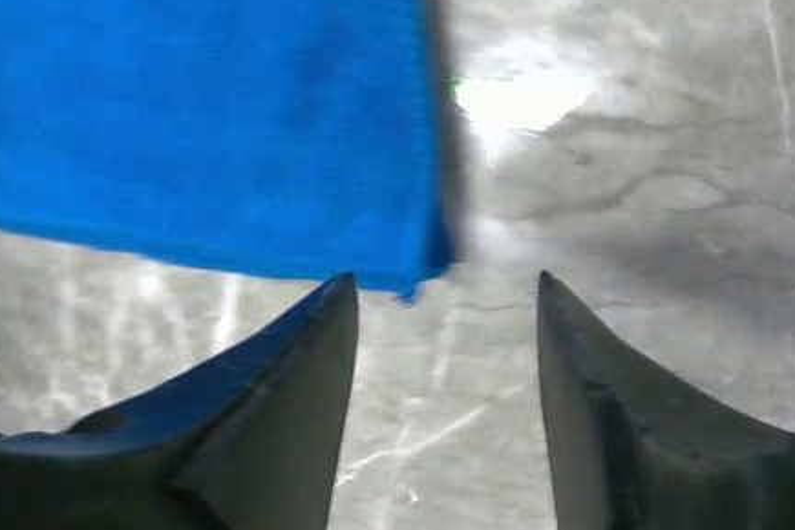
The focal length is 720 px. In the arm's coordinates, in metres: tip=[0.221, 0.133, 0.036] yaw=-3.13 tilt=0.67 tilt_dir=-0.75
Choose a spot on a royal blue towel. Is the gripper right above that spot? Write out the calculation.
Royal blue towel: at (148, 33)
Going straight down, the gripper lands at: (508, 238)
Offset right in the image: about -0.110 m
Offset up in the image: about 0.039 m
Image right, in the arm's axes = (cos(yaw), sin(yaw)) = (cos(-3.13), sin(-3.13)) = (-1.000, -0.012)
Image up, in the arm's axes = (-sin(yaw), cos(yaw)) = (0.012, -1.000)
Move = offset right * image right + offset up * image up = -0.110 * (-1.000, -0.012) + 0.039 * (0.012, -1.000) = (0.110, -0.038) m
Goal = tip + move = (0.221, 0.133) + (0.110, -0.038) = (0.331, 0.095) m
Length of the move = sqrt(0.110^2 + (-0.038)^2) = 0.116 m
Lined up (within 0.02 m)? 0.116 >= 0.02, so no
